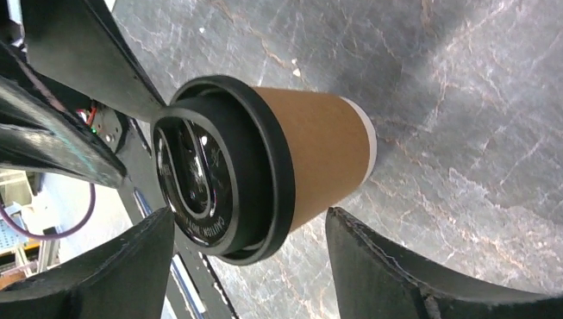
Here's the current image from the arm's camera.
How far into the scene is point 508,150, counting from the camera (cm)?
17.4cm
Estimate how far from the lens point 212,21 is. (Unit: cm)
29.9cm
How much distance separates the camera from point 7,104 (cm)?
13.3cm
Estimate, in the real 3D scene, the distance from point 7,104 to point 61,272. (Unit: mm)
89mm
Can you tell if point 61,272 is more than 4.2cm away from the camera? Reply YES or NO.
YES
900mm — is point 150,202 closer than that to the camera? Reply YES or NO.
YES
